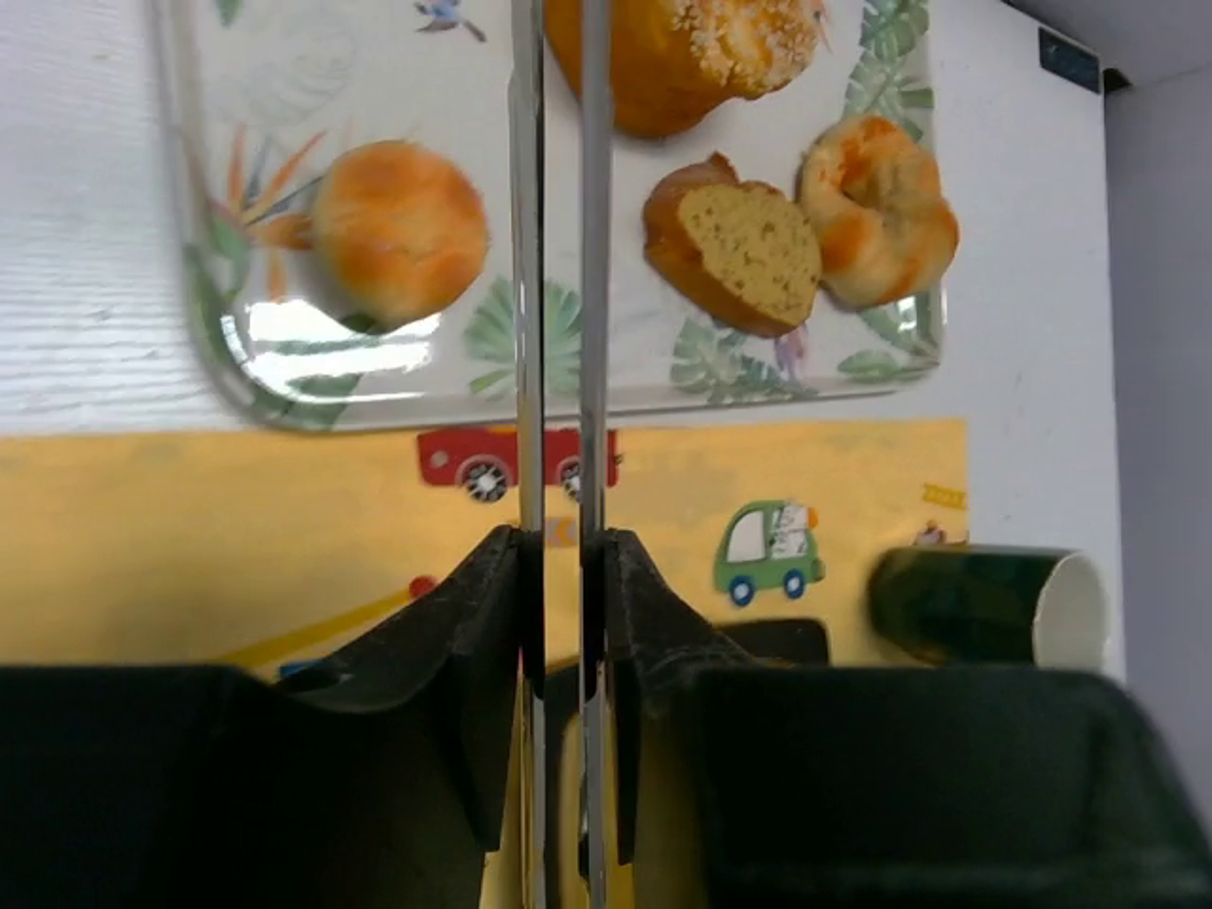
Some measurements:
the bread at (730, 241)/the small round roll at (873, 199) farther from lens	small round roll
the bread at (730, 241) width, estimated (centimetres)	7.5
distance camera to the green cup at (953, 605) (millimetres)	421
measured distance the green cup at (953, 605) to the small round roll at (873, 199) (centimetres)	24.0
